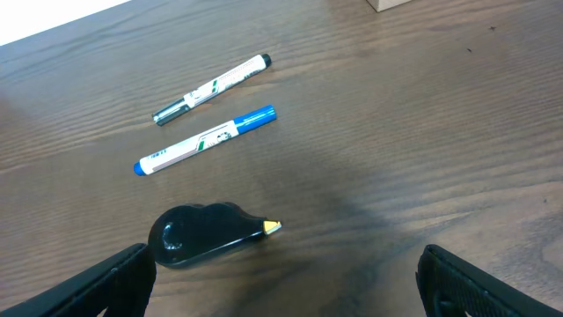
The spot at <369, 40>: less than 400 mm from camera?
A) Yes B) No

A

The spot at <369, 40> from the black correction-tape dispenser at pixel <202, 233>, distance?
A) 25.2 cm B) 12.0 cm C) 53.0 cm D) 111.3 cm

A

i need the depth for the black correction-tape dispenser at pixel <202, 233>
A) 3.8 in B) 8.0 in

B

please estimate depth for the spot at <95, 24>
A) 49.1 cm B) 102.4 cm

A

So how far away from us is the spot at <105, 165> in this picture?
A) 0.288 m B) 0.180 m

A

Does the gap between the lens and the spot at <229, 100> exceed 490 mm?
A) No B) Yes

A

